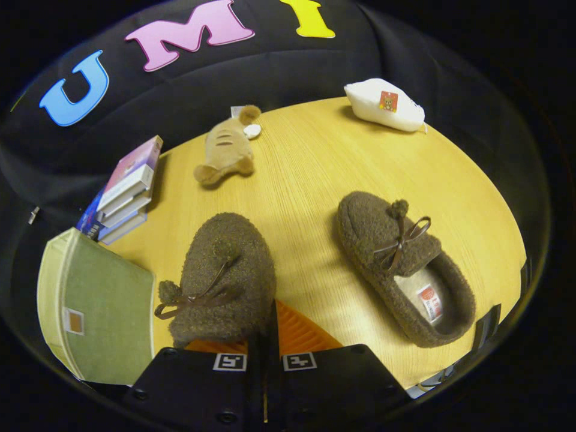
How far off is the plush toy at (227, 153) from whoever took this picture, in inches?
13.3 inches
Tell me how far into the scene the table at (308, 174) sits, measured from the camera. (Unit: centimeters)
33.7 centimeters
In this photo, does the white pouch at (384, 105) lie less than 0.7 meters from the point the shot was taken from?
yep
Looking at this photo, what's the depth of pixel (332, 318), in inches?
7.4 inches
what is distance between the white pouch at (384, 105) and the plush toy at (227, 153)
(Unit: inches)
13.1 inches
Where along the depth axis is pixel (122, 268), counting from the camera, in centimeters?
19.9 centimeters
